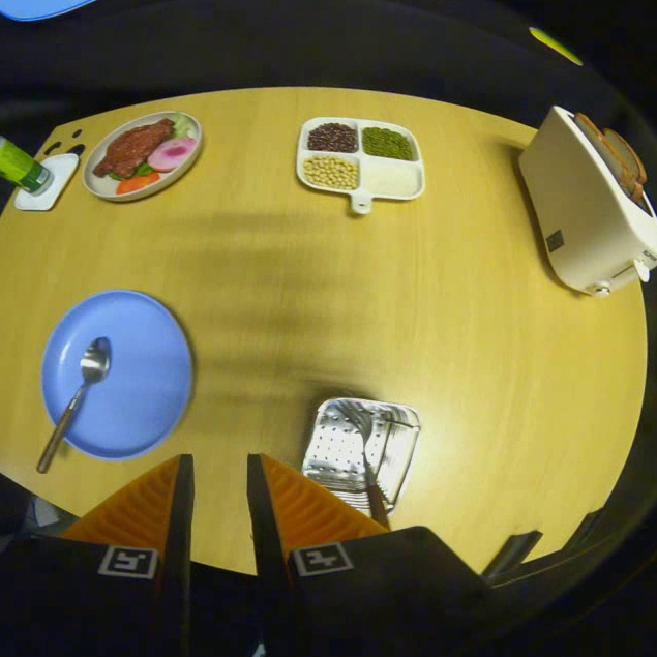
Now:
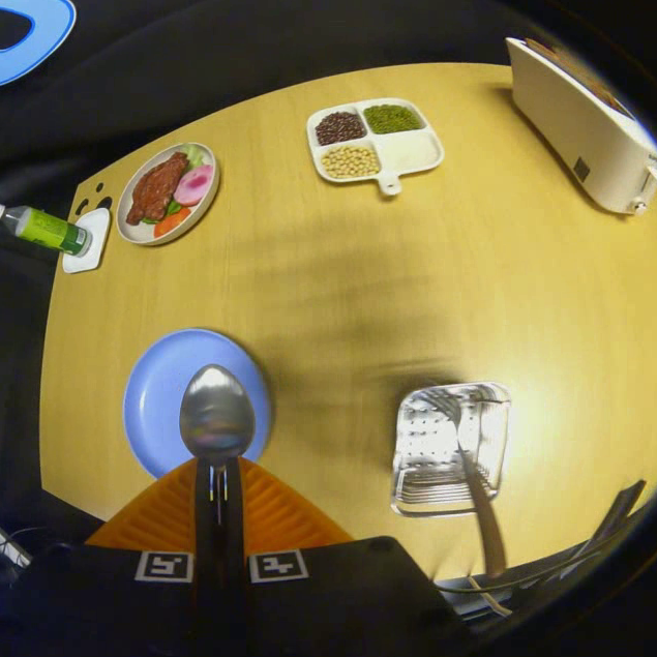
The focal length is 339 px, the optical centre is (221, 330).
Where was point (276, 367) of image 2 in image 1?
[205, 348]
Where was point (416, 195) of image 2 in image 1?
[383, 219]
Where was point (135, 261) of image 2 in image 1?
[89, 212]
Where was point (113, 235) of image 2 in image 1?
[75, 182]
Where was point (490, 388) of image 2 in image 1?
[403, 412]
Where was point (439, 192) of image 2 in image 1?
[405, 223]
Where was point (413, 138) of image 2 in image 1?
[401, 167]
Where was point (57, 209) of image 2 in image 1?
[28, 145]
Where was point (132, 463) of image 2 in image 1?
[41, 415]
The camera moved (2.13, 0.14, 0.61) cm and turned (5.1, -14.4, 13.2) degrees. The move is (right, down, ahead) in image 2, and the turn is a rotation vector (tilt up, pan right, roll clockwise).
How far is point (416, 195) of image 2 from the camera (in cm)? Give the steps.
In image 1: (383, 219)
Lens distortion: too large to triangulate
Depth ≈ 28.5 cm
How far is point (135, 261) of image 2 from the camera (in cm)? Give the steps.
In image 1: (89, 212)
Lens distortion: too large to triangulate
Depth ≈ 51.9 cm
